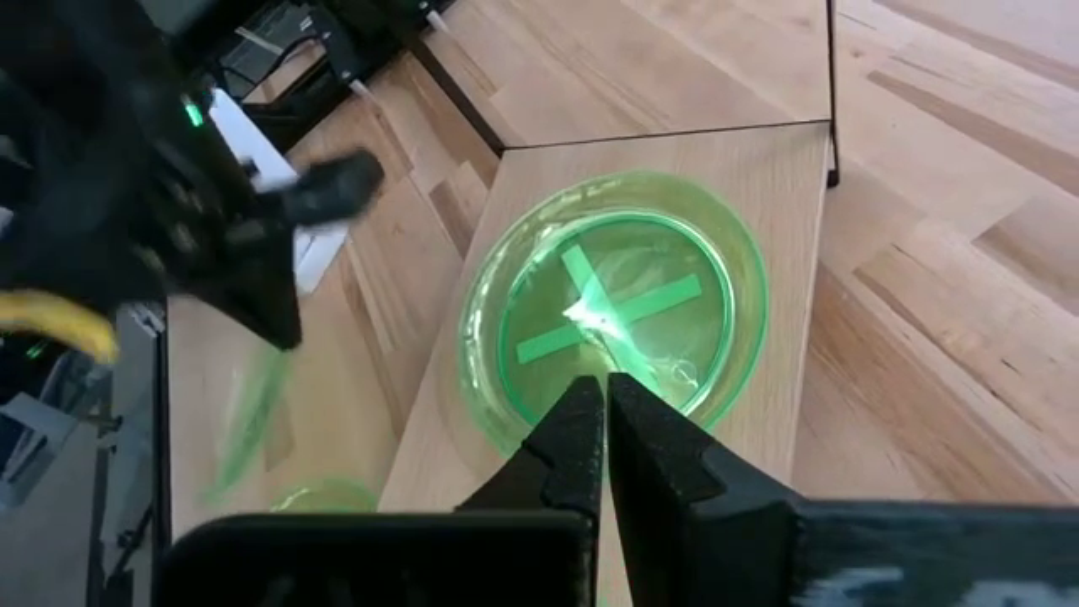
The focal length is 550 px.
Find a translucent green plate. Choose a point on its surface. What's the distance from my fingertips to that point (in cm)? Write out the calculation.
Where the fingertips would meet: at (604, 399), depth ≈ 10.9 cm
Translucent green plate: at (619, 287), depth ≈ 28.0 cm
Forward = object depth − fingertip depth = 28.0 − 10.9 = 17.1 cm
Right of the fingertips ≈ 2.4 cm
Down from the fingertips ≈ -2.8 cm
Straight-line distance = √(forward² + right² + down²) = √(17.1² + 2.4² + (-2.8)²) = 17.5 cm
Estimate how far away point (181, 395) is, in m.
0.50
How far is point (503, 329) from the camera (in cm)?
29.3
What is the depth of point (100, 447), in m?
1.84
